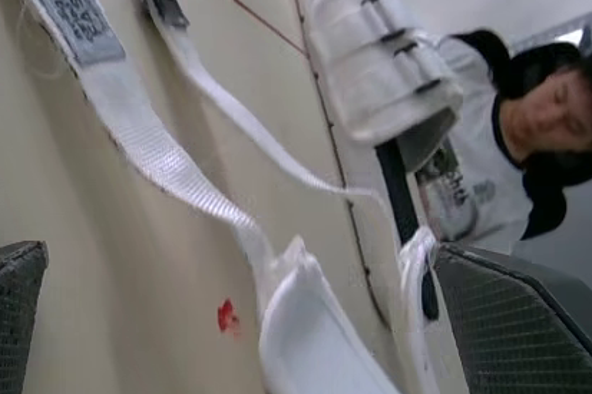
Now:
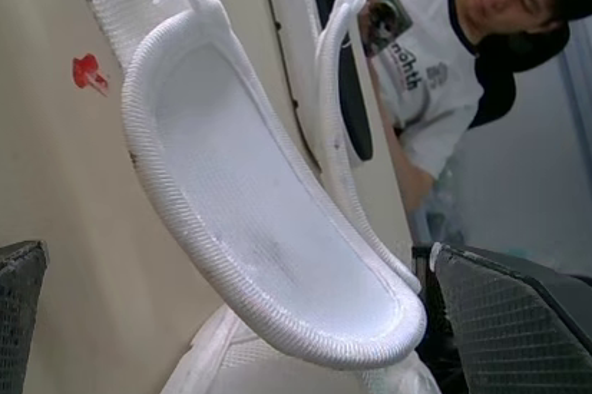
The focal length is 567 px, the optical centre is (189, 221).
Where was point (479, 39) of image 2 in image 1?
[525, 155]
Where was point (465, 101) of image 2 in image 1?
[514, 215]
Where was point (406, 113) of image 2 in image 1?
[455, 228]
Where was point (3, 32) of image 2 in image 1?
[179, 310]
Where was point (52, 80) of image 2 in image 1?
[208, 337]
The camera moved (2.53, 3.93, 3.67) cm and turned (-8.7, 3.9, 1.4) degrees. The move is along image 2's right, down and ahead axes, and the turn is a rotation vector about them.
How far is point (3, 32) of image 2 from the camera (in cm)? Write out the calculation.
In image 1: (179, 310)
Lens distortion: small
Corrected for the turn = (179, 310) rotated by (8.7, -3.9, -1.4) degrees = (142, 224)
Disparity in y = 224 - 32 = 192 px
Pixels from centre = 224 - 221 = 3 px
Depth = (focal length × move down - pixels from centre × move ahead) / disparity = (567 × 3.93 - 3 × 3.67) / 192 = (2228.31 - 11.01) / 192 = 2217.3 / 192 = 11.5 cm
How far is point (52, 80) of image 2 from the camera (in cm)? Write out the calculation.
In image 1: (208, 337)
Lens distortion: small
Corrected for the turn = (208, 337) rotated by (8.7, -3.9, -1.4) degrees = (171, 249)
Disparity in y = 249 - 80 = 169 px
Pixels from centre = 249 - 221 = 28 px
Depth = (focal length × move down - pixels from centre × move ahead) / disparity = (567 × 3.93 - 28 × 3.67) / 169 = (2228.31 - 102.76) / 169 = 2125.55 / 169 = 12.6 cm
